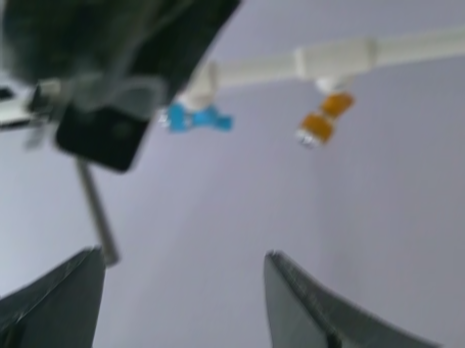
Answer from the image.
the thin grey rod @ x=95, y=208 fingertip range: 41.5 cm
